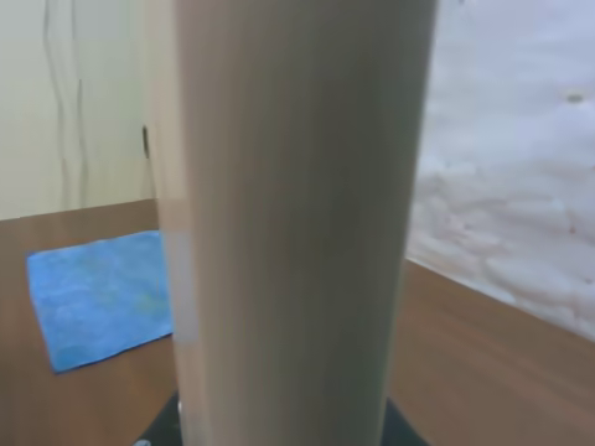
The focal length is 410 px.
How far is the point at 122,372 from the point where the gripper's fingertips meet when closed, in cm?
33.6

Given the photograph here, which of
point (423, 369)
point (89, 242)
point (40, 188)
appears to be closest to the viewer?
point (423, 369)

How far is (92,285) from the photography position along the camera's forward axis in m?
0.518

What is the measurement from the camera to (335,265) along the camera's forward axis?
48 mm

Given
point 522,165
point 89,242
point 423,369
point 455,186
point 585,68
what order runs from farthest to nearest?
point 89,242 → point 455,186 → point 522,165 → point 585,68 → point 423,369

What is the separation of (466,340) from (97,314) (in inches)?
16.34

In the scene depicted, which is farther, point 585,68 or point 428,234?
point 428,234

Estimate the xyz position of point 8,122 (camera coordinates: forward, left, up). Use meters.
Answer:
(1.404, 1.047, 0.366)

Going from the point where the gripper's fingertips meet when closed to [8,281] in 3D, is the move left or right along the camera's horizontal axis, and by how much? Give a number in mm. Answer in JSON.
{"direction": "left", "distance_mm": 389}

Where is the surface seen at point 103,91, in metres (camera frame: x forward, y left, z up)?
(1.529, 0.752, 0.512)

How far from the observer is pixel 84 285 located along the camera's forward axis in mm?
518

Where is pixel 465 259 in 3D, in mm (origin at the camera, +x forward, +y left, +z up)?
(559, -226, -49)

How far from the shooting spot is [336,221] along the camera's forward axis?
46 millimetres

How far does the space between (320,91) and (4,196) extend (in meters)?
1.815

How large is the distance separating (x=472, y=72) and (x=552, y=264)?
9.86 inches

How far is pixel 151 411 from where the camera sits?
12.99 inches

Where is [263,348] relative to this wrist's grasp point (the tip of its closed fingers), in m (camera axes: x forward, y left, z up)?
(-0.050, -0.001, 0.016)

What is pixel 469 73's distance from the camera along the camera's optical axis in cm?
52.4

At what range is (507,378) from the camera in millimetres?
390

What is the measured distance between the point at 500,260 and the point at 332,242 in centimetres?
53.8

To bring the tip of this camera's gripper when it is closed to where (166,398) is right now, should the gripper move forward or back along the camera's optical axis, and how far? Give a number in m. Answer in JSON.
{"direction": "forward", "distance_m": 0.246}

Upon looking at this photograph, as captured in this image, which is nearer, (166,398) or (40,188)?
(166,398)

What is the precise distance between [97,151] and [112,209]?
917 mm

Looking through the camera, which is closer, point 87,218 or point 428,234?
point 428,234

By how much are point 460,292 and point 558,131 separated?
8.70 inches

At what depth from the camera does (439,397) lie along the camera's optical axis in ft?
1.193

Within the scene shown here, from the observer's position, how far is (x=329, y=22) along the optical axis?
1.56 inches
